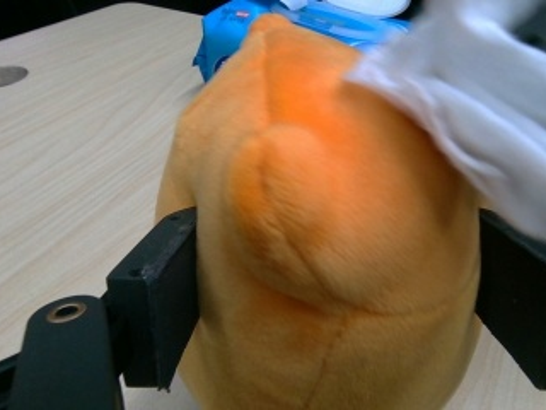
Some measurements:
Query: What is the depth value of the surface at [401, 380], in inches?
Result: Roughly 2.6 in.
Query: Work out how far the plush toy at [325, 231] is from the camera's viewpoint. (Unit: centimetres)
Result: Estimated at 6.0 cm.
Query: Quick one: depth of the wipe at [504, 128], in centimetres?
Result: Estimated at 5.6 cm.
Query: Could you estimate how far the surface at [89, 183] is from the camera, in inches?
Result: Estimated at 10.2 in.
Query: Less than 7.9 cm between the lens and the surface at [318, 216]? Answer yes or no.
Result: yes
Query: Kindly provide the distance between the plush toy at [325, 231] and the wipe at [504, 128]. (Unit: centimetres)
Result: Roughly 3.3 cm in a straight line.
